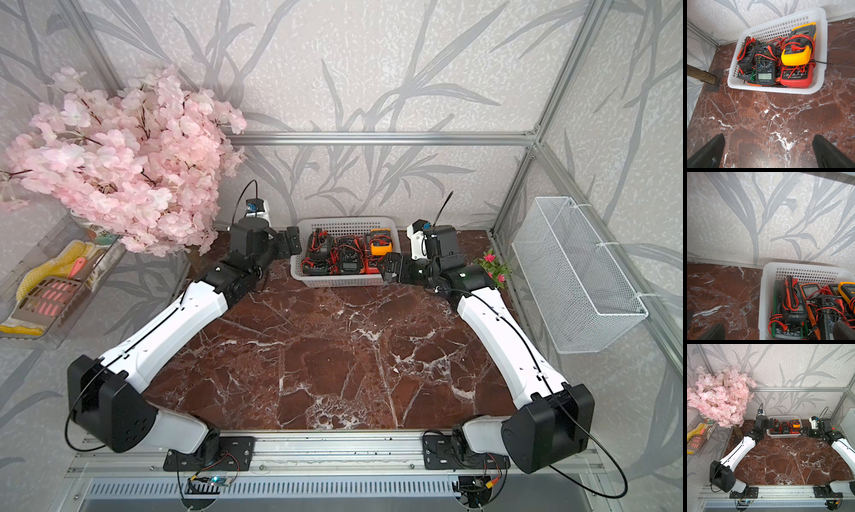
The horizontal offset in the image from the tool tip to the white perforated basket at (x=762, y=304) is 45 mm left.
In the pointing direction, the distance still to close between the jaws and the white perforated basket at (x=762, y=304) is 168 mm.
